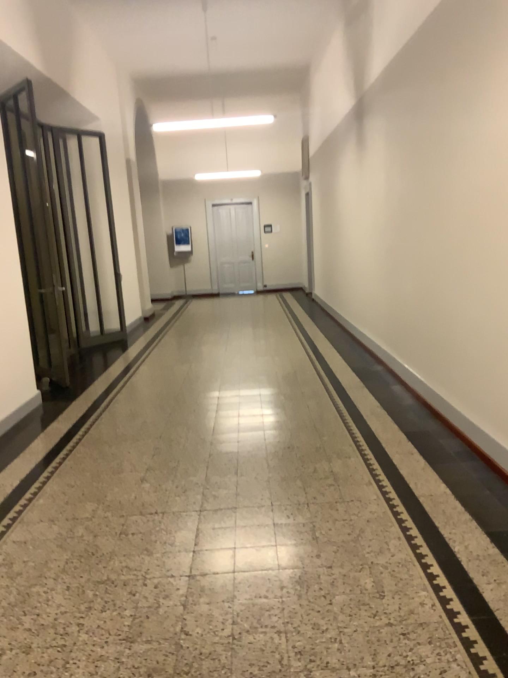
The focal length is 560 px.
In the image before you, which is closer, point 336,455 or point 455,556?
point 455,556

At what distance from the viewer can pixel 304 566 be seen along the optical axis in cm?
251

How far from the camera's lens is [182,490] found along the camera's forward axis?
133 inches

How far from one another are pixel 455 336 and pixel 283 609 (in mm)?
2333

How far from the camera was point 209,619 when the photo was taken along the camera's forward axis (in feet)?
7.25

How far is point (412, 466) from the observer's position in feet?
11.4

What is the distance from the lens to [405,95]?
15.7 feet

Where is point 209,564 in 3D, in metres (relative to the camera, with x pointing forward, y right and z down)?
(2.58, -0.20, 1.07)

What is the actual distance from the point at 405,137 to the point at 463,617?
391cm

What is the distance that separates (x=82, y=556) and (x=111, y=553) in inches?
5.5

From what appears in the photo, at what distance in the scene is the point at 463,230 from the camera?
365cm

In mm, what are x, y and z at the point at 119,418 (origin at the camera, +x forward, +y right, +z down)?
(4871, -1166, 756)

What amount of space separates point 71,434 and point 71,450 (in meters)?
0.45

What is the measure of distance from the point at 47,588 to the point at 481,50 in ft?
12.0

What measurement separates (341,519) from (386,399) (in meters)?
2.04

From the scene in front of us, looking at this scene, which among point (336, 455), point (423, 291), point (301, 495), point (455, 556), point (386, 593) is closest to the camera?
point (386, 593)

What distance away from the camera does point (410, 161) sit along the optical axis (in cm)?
474

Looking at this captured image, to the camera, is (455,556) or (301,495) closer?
(455,556)

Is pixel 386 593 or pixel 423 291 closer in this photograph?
pixel 386 593

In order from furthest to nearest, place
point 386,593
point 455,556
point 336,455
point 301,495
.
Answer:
point 336,455, point 301,495, point 455,556, point 386,593

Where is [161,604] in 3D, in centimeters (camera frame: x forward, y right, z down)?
(232, -38, 113)

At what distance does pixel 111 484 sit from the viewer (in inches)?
137

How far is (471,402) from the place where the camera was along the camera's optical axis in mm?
3697
